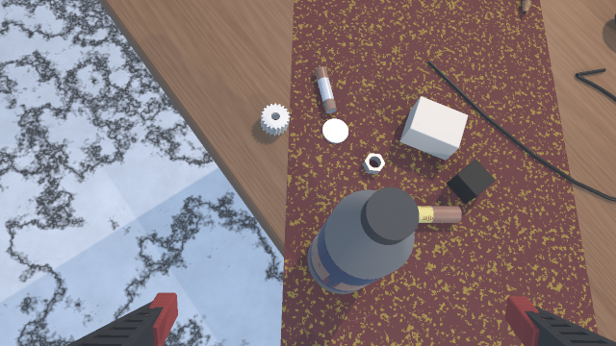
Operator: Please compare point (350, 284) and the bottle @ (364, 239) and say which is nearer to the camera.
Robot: the bottle @ (364, 239)
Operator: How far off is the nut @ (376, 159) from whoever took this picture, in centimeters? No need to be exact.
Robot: around 43cm
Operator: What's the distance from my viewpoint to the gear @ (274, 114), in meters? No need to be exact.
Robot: around 0.43m
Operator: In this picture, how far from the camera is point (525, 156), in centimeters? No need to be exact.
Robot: around 46cm
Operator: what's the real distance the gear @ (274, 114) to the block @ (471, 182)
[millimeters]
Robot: around 179mm
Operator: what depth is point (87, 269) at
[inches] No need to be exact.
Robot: around 39in
